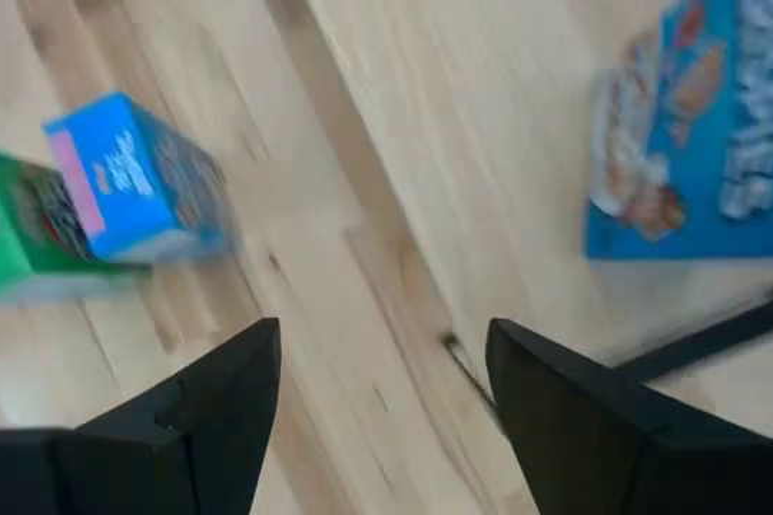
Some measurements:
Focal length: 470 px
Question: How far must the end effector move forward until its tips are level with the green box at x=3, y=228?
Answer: About 4.6 inches.

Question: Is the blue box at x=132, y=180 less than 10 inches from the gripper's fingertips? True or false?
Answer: True.

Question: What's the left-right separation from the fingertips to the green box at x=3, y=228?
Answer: 6.9 inches left.

